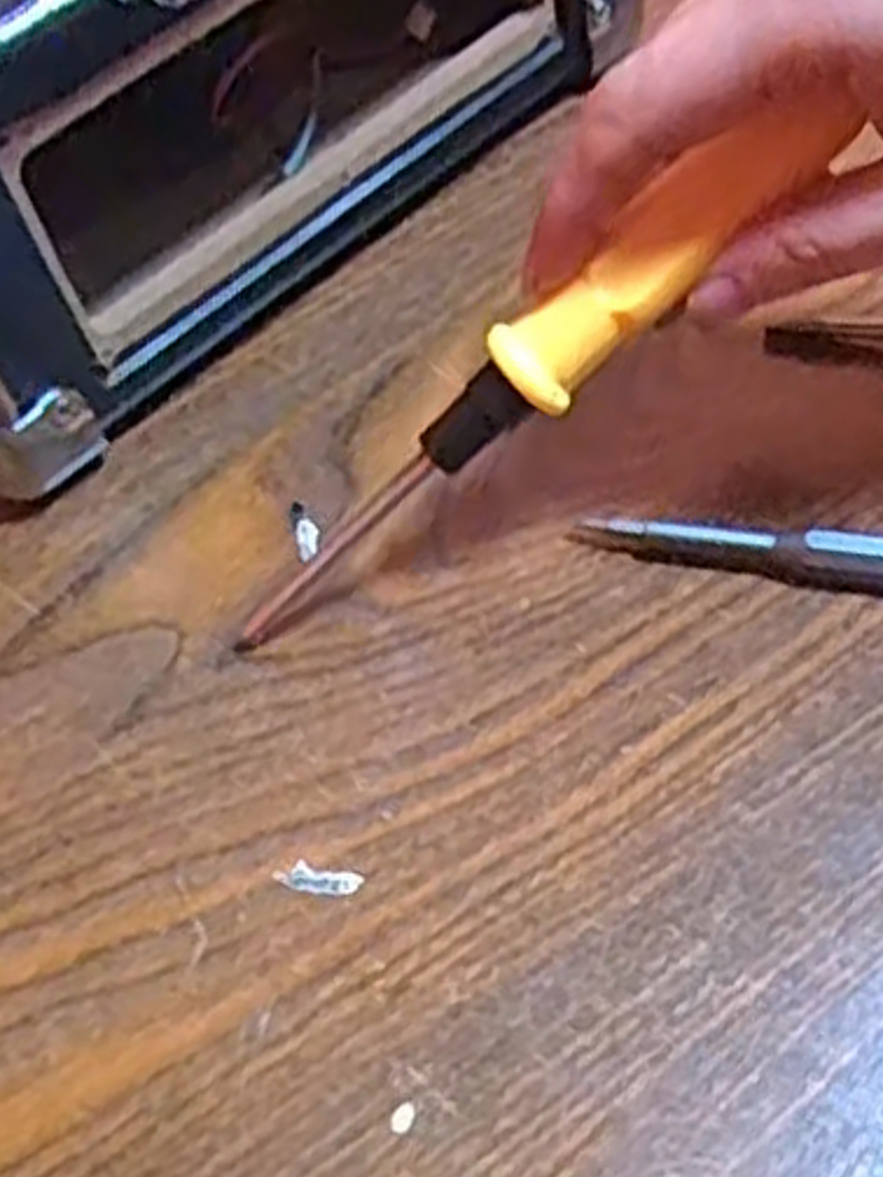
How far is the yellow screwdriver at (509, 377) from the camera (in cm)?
26.8
